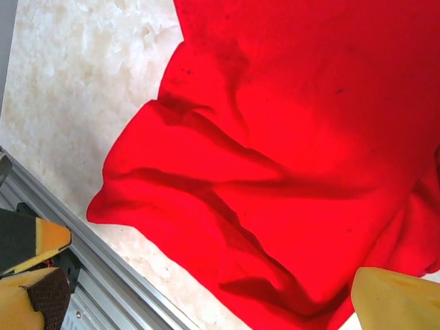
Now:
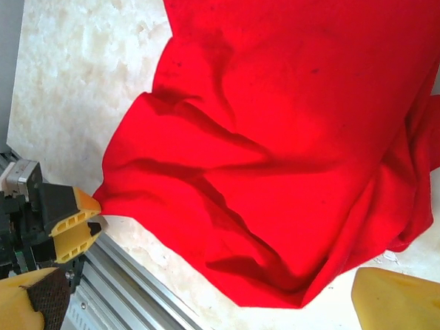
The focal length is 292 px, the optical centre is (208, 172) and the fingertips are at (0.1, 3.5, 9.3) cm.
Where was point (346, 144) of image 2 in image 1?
[373, 170]
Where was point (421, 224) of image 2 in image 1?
out of view
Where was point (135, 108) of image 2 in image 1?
[141, 116]
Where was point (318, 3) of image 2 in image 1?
[343, 19]
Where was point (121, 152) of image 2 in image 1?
[124, 160]
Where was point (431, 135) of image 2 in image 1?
out of view
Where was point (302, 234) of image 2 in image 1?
[322, 260]
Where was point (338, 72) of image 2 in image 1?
[365, 94]
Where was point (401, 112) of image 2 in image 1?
[434, 143]
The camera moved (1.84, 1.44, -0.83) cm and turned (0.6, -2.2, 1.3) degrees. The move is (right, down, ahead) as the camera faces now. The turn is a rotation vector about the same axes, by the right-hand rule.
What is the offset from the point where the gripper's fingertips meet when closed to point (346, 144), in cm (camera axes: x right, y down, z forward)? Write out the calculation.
Same point in image 1: (373, 170)
Lens distortion: small
Without the rotation = (373, 170) rotated by (-0.6, 2.2, -1.3) degrees = (388, 169)
Disparity in x = 388 - 346 = 42 px
Pixels from centre = 388 - 208 = 180 px
Depth = (focal length × move right - pixels from centre × move ahead) / disparity = (292 × 1.84 - 180 × (-0.83)) / 42 = (537.28 - (-149.4)) / 42 = 686.68 / 42 = 16.3 cm
Right of the camera = (x - centre x) × depth / focal length = (346 - 208) × 16.3 / 292 = 7.7 cm
Down from the camera = (y - centre y) × depth / focal length = (144 - 172) × 16.3 / 292 = -1.6 cm
Offset = (right, down, depth) - fingertips = (7.7, -1.6, 16.3) - (0.1, 3.5, 9.3) = (7.6, -5.1, 7.0) cm
Between the fingers? no
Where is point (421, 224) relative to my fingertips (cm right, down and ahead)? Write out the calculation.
Same point in image 1: out of view, so can't triangulate
Estimated depth ≈ 15.9 cm
Right of the camera = (x - centre x) × depth / focal length = (421 - 208) × 15.9 / 292 = 11.6 cm
Down from the camera = (y - centre y) × depth / focal length = (224 - 172) × 15.9 / 292 = 2.8 cm
Offset = (right, down, depth) - fingertips = (11.6, 2.8, 15.9) - (0.1, 3.5, 9.3) = (11.5, -0.7, 6.6) cm
Between the fingers? no
